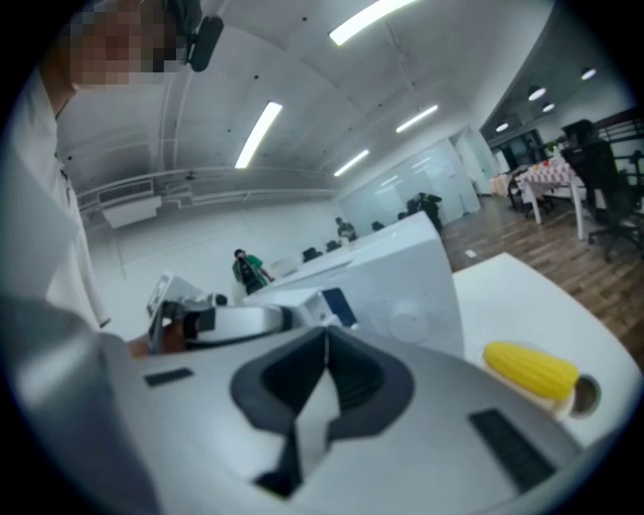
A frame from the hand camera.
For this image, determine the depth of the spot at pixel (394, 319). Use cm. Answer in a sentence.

The range from the camera to the spot at pixel (394, 319) is 13.5 centimeters.

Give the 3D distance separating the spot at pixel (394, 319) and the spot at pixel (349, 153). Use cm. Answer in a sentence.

The vector from the spot at pixel (394, 319) to the spot at pixel (349, 153) has a length of 582.9 centimeters.

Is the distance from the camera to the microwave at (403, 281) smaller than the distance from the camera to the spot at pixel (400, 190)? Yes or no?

Yes

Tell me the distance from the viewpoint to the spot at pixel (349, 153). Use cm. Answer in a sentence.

The camera is separated from the spot at pixel (349, 153) by 470.8 centimeters.

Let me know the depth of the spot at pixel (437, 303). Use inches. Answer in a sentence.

The distance from the camera to the spot at pixel (437, 303) is 4.5 inches.

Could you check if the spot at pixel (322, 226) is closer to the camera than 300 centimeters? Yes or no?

No

